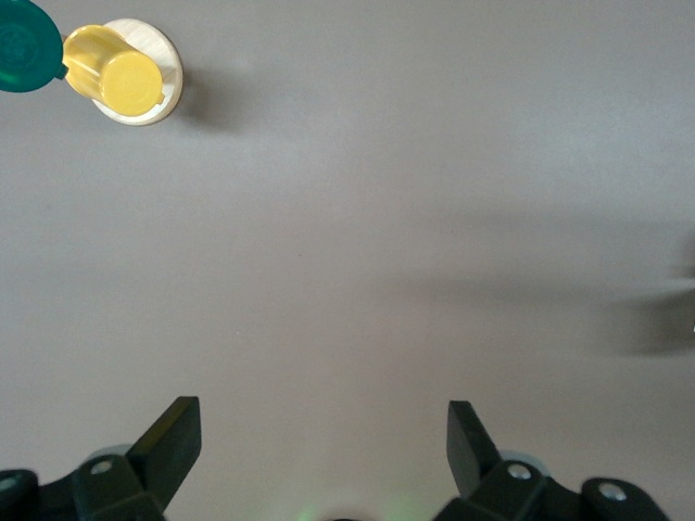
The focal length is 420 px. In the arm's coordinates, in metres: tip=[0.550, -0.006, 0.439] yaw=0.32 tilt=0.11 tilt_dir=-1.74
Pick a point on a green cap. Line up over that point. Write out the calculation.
Green cap: pixel (29, 37)
Spot straight below the gripper: (360, 251)
Gap right in the image: about -0.213 m
Gap up in the image: about 0.194 m
Image right, in the arm's axes = (cos(yaw), sin(yaw)) = (cos(0.32), sin(0.32)) = (0.949, 0.315)
Image up, in the arm's axes = (-sin(yaw), cos(yaw)) = (-0.315, 0.949)
Move = gap right * image right + gap up * image up = -0.213 * (0.949, 0.315) + 0.194 * (-0.315, 0.949) = (-0.263, 0.117) m
New position = tip + move = (0.550, -0.006) + (-0.263, 0.117) = (0.287, 0.111) m
Distance to move = sqrt((-0.263)^2 + 0.117^2) = 0.288 m
Lined up already (within 0.02 m)? 0.288 >= 0.02, so no
